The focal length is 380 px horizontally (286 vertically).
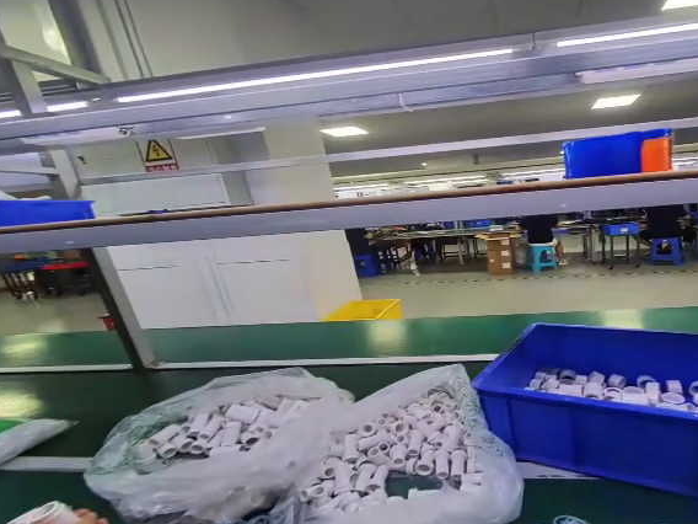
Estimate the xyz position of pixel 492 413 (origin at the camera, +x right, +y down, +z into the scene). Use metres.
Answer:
(0.228, 0.328, 0.577)

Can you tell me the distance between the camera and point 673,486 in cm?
41.5

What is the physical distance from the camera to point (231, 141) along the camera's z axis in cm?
239.8

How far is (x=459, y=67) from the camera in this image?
57.8 cm

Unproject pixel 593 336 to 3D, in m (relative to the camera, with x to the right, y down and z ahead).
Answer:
(0.572, 0.236, 0.785)

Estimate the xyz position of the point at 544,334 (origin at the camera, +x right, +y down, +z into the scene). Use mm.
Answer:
(441, 220, 792)

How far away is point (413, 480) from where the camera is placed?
58.2 cm

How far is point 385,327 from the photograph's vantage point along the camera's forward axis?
6.758 metres

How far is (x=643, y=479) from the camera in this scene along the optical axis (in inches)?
17.30

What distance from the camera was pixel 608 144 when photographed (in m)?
0.447

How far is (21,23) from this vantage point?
2.358 m

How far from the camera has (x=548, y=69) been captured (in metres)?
0.529
